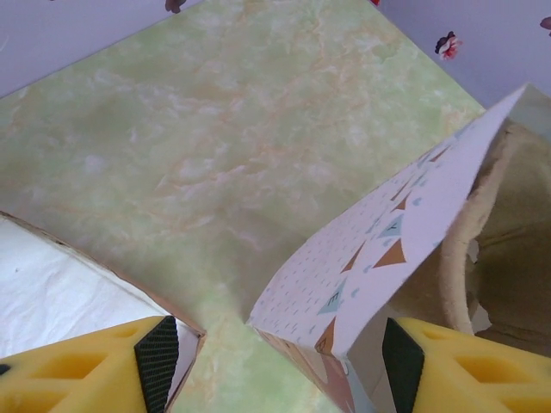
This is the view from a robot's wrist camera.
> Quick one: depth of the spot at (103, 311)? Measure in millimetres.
about 278 millimeters
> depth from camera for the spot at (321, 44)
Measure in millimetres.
about 468 millimeters
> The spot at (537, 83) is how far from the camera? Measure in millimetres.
about 488 millimeters
